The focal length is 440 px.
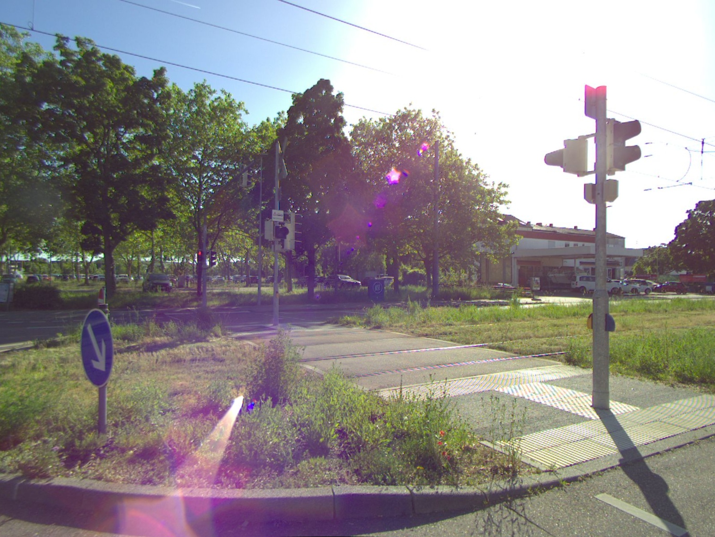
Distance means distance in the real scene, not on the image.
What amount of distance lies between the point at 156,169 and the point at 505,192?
34.3 meters

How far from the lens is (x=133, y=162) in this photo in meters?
23.1

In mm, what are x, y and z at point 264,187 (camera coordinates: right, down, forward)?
(-5924, -4923, 27565)

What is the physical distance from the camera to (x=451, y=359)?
25.8 feet

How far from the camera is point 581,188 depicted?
5222mm

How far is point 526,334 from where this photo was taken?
36.6ft

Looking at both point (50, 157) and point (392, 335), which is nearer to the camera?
point (392, 335)

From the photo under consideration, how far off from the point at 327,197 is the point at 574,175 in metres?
21.0

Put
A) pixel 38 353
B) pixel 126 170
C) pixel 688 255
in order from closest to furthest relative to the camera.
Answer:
pixel 38 353 → pixel 126 170 → pixel 688 255

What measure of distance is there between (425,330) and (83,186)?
1760 centimetres

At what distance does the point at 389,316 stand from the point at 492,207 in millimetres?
34506

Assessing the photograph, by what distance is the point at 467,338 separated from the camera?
10282 mm

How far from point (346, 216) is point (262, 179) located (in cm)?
650

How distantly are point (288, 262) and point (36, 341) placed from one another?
1159 inches

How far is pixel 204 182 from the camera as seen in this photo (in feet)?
107

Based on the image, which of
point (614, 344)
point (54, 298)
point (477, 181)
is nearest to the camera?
point (614, 344)

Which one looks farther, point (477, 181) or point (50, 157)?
point (477, 181)

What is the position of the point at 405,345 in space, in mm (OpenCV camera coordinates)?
(992, 1554, 9332)

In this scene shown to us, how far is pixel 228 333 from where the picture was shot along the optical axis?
10.9 metres

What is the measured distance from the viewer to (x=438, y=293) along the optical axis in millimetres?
34692

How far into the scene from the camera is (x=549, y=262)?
2435 inches

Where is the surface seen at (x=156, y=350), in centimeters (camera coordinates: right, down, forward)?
(-382, 149, 813)

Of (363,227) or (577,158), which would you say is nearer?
(577,158)
